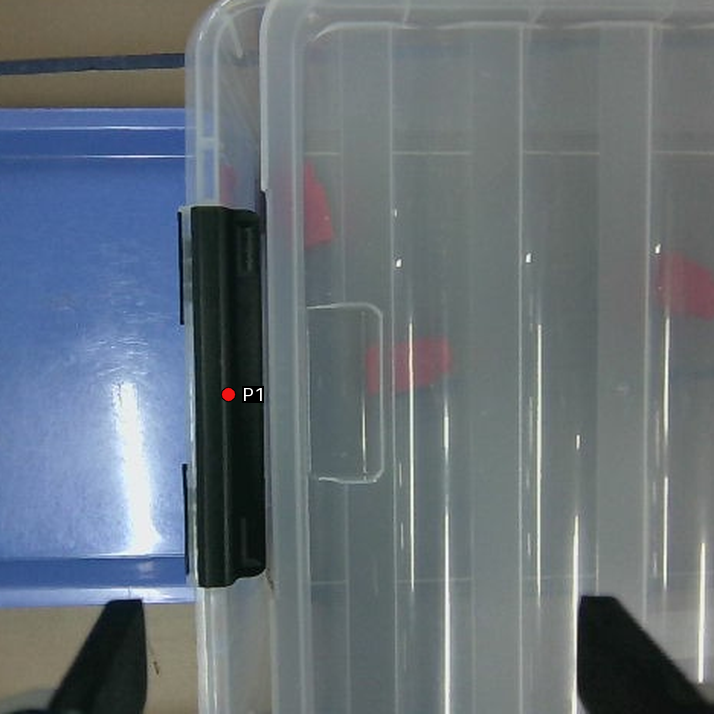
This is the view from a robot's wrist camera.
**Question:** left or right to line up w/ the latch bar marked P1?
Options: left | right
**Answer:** left

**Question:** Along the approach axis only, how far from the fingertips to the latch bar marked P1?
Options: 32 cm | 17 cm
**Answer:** 17 cm

